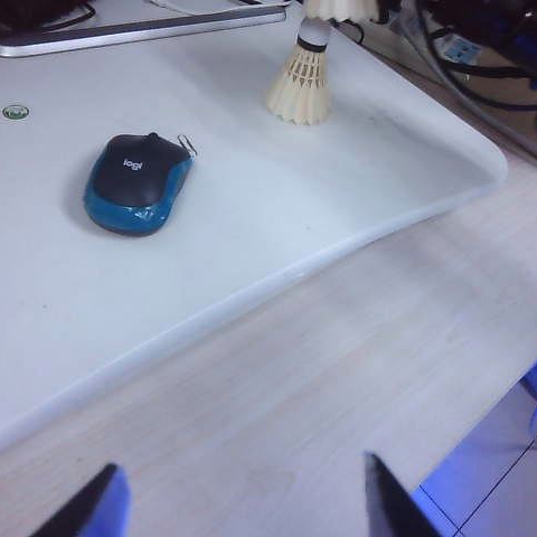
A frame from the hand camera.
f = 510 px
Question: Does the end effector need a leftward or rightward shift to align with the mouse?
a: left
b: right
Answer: a: left

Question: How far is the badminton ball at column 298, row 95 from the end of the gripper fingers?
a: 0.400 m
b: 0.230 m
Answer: a: 0.400 m

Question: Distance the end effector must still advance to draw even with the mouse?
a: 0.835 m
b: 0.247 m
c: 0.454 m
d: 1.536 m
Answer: b: 0.247 m

